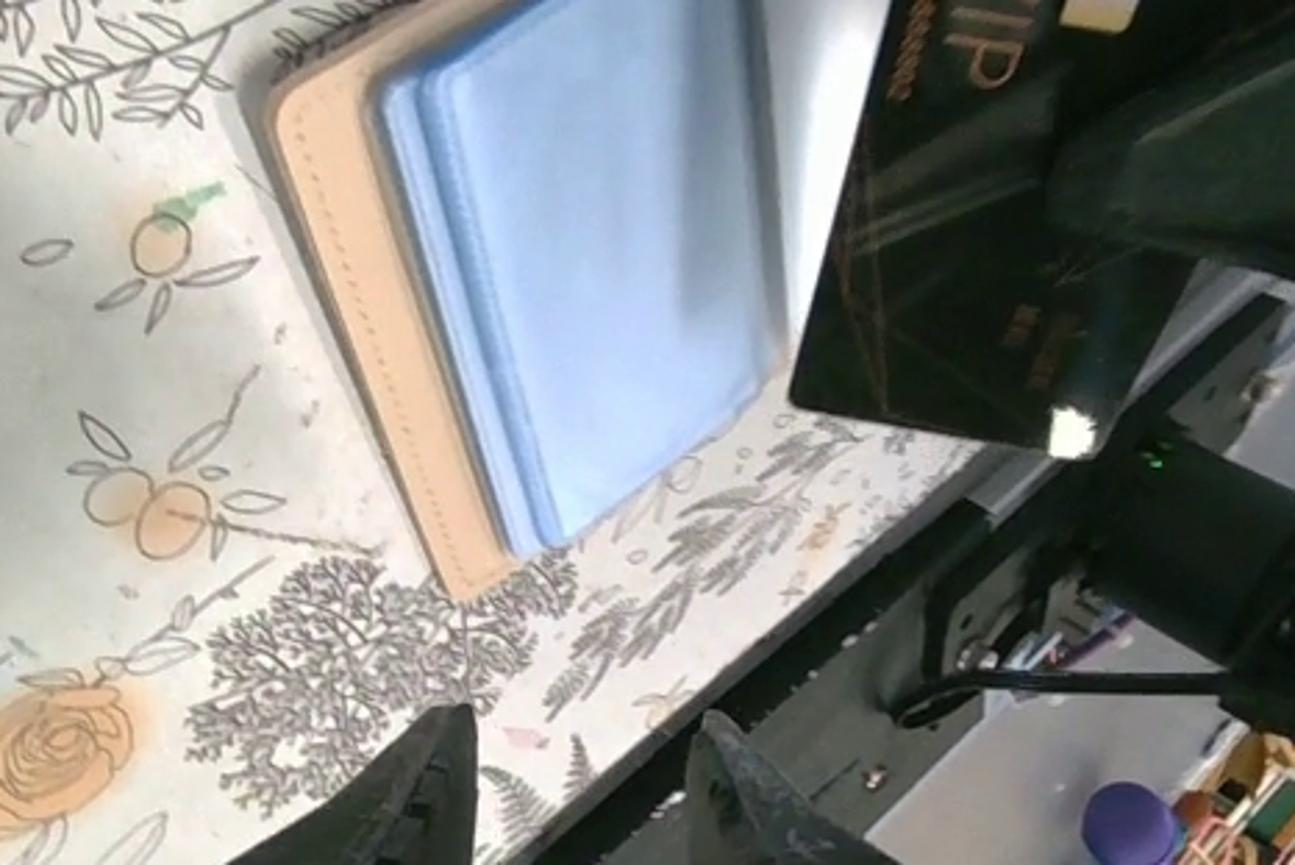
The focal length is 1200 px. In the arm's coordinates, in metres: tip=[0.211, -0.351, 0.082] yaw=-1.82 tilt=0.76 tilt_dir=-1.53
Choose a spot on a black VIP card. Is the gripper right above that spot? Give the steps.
Black VIP card: pixel (982, 324)
Where the gripper would land: (283, 495)
Offset right in the picture ≈ 0.092 m
Offset up in the picture ≈ 0.023 m
Picture right, in the arm's axes = (cos(yaw), sin(yaw)) = (cos(-1.82), sin(-1.82)) = (-0.247, -0.969)
Picture up, in the arm's axes = (-sin(yaw), cos(yaw)) = (0.969, -0.247)
Move = offset right × picture right + offset up × picture up = 0.092 × (-0.247, -0.969) + 0.023 × (0.969, -0.247) = (0.000, -0.095) m
Goal = tip + move = (0.211, -0.351) + (0.000, -0.095) = (0.211, -0.446) m
Length of the move = √(0.000² + (-0.095)²) = 0.095 m
Lined up (within 0.02 m)? 0.095 ≥ 0.02, so no
